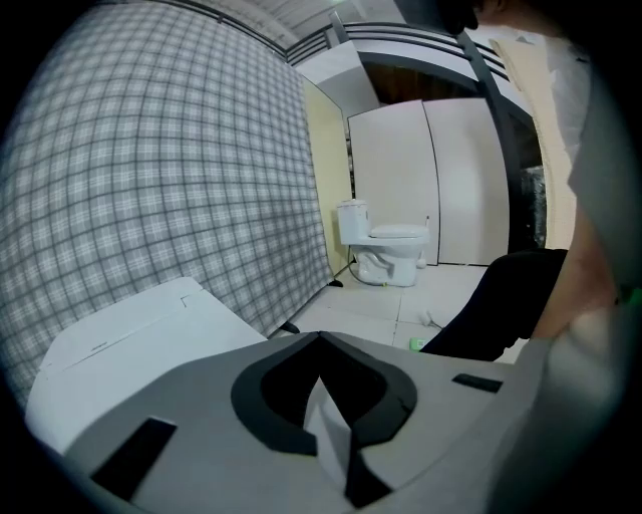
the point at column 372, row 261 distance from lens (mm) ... 1172
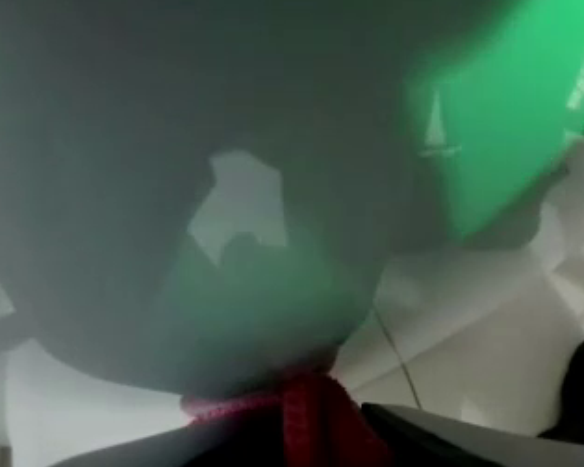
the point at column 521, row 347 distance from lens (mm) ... 224
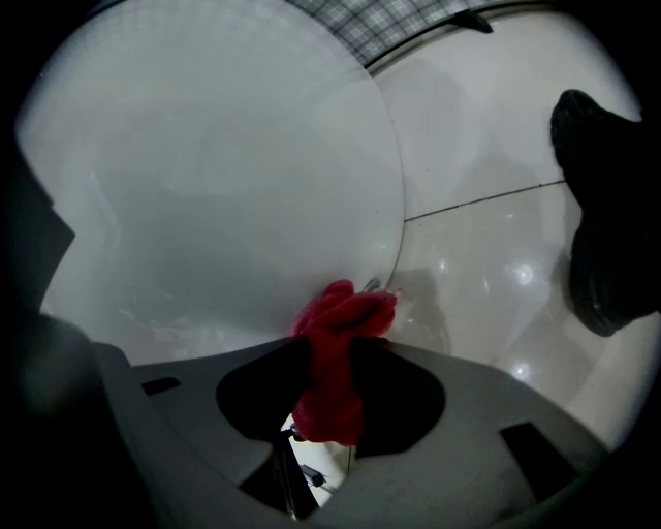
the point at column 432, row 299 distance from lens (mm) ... 184
